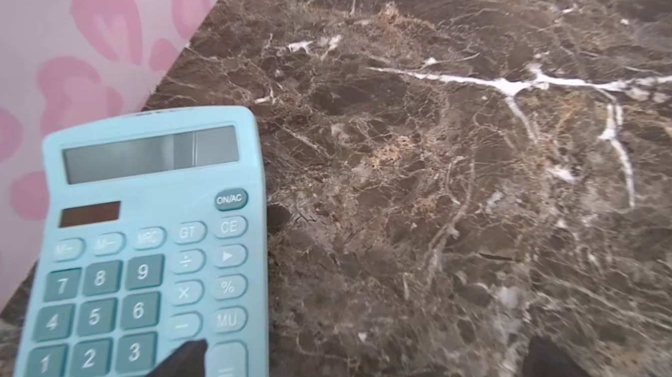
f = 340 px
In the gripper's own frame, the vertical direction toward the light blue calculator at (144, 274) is down.
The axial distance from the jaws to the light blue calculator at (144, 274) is 2.4 in.
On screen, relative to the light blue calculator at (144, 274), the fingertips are lower.
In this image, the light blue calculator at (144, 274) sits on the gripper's left.
